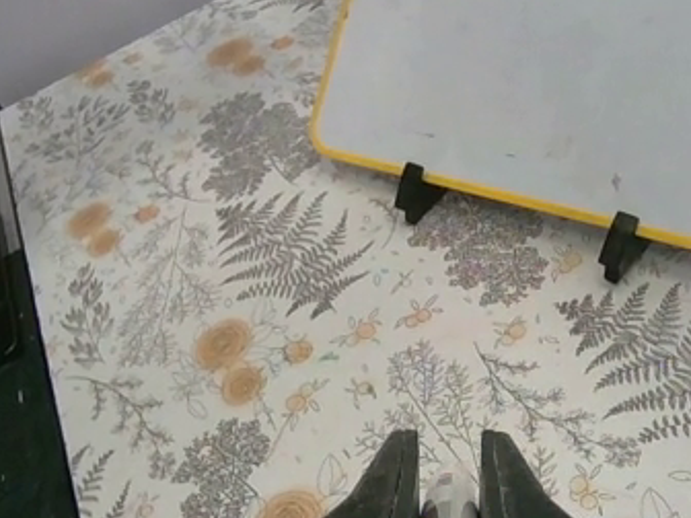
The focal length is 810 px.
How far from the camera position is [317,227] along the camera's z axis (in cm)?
57.9

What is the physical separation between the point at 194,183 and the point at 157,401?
0.690 ft

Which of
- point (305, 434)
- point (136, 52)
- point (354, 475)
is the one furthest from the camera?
point (136, 52)

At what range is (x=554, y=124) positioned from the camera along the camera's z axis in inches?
18.82

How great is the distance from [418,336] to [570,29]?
0.203 m

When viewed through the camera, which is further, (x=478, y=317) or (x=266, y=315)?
(x=266, y=315)

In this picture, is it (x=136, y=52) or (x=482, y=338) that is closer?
(x=482, y=338)

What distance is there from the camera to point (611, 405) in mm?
397

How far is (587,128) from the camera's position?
464mm

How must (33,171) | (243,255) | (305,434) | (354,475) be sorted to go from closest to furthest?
1. (354,475)
2. (305,434)
3. (243,255)
4. (33,171)

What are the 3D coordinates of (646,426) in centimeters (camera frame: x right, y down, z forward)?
(15.0, 8.3, 38.2)

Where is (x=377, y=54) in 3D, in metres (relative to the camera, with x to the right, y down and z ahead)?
(0.024, -0.141, 0.579)

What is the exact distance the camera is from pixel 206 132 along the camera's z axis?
0.715m

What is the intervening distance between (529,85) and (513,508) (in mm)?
426

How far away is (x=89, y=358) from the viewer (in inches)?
22.39

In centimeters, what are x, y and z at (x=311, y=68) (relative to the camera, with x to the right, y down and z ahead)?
(-2.7, -16.2, 72.8)

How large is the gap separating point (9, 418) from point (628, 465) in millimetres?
403

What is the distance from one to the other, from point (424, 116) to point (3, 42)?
529mm

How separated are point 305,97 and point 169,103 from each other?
0.469 ft

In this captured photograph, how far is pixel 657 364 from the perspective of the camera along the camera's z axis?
404 millimetres

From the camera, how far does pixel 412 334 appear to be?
1.575 ft

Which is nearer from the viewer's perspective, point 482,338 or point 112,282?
point 482,338

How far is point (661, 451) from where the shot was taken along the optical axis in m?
0.370
